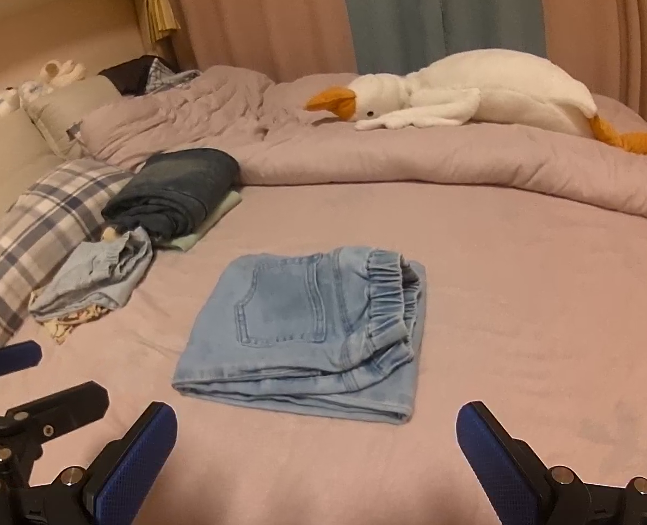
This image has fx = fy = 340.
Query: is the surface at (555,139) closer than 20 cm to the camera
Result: nope
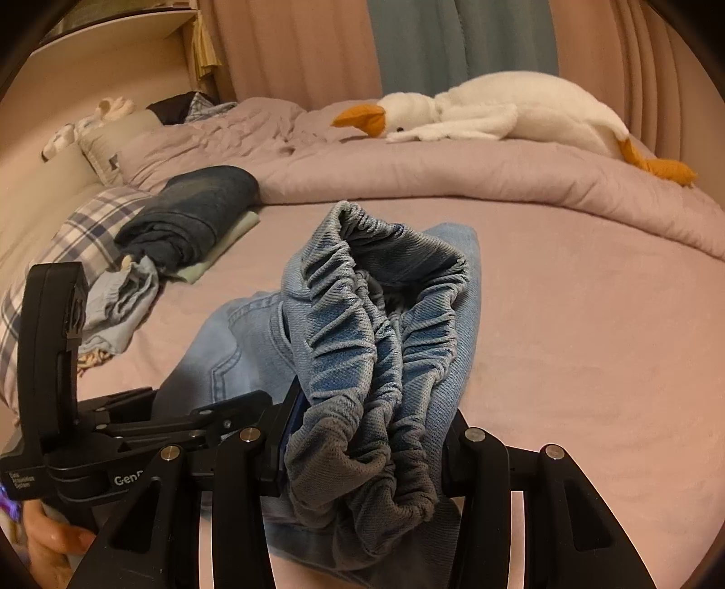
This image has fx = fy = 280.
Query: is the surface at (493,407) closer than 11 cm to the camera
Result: nope
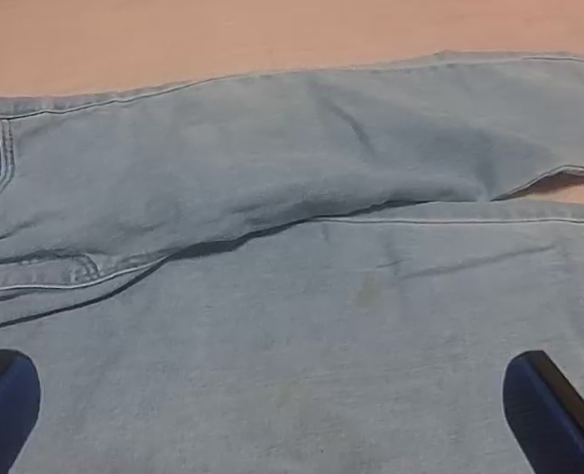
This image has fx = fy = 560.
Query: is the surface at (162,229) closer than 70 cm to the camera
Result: yep
